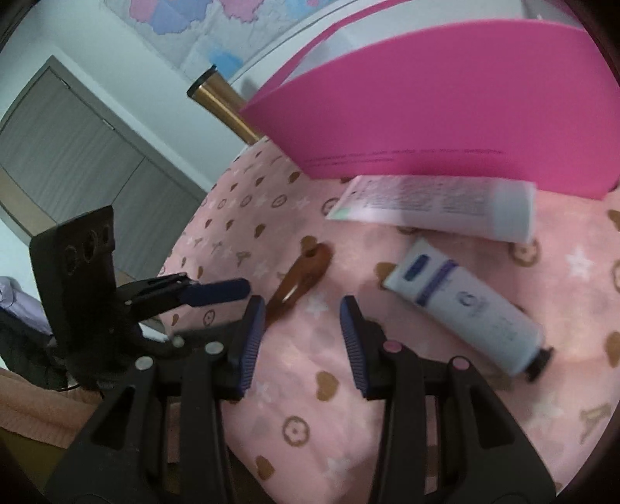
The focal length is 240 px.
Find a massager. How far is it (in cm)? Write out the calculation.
Position in the image: (302, 279)
Edge pixels: (278, 320), (322, 242)
Apparent span = √((322 − 278)² + (320 − 242)²) = 90 px
True span ≈ 6.8 cm
Depth = focal length × true span / apparent span = 240 × 6.8 / 90 = 18.1 cm
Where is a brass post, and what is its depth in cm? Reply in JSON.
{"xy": [225, 109], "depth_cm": 42.0}
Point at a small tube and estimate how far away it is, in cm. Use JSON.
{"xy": [465, 310], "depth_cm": 8.3}
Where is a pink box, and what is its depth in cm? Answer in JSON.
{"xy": [446, 105], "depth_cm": 9.1}
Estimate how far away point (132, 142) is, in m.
1.038
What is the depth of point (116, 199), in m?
1.030
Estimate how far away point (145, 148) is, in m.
1.102
